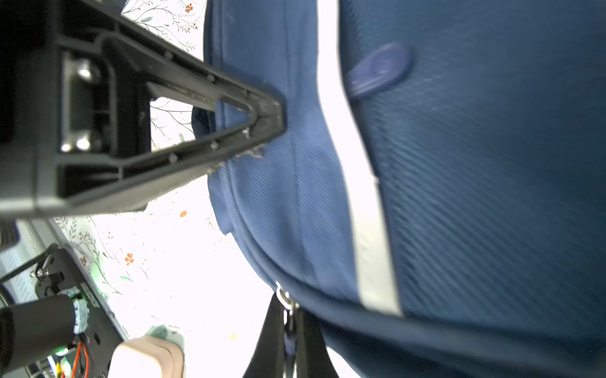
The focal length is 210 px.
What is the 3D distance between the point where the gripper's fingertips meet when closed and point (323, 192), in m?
0.055

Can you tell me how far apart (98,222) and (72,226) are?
6.0cm

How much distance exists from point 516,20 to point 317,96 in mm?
51

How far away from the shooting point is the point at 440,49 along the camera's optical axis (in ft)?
0.183

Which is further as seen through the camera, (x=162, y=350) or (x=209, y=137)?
(x=162, y=350)

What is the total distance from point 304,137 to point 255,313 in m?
0.180

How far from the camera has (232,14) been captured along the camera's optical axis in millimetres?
117

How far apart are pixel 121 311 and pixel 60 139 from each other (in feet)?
0.948

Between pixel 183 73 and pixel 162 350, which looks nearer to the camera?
pixel 183 73

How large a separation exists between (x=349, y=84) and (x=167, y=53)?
71mm

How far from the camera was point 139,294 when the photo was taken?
0.823ft

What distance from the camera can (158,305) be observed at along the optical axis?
0.784 feet

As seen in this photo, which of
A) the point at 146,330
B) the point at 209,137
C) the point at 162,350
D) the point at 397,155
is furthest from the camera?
the point at 146,330

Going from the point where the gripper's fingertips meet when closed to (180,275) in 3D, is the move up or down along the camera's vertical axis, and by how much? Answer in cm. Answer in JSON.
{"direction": "down", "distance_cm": 4.4}

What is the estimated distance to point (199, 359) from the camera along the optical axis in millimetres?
212

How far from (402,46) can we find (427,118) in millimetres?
21

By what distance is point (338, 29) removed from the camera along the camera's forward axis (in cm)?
7.4

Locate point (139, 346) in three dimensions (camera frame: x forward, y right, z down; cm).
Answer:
(20.8, -14.9, 15.0)

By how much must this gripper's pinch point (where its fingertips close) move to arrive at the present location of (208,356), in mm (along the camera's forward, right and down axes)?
(114, -81, 108)

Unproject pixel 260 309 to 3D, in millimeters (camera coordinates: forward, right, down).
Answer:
(198, -29, 109)

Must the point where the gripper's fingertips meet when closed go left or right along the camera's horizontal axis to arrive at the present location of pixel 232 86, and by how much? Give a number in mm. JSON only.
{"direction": "left", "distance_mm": 25}

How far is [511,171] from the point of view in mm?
47

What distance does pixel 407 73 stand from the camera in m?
0.059

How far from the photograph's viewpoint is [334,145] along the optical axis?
2.67 inches

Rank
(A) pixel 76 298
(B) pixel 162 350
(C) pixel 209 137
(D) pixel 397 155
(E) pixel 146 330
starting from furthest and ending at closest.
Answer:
1. (A) pixel 76 298
2. (E) pixel 146 330
3. (B) pixel 162 350
4. (C) pixel 209 137
5. (D) pixel 397 155

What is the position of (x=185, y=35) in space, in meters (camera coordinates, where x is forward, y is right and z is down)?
(0.294, -0.147, -0.192)
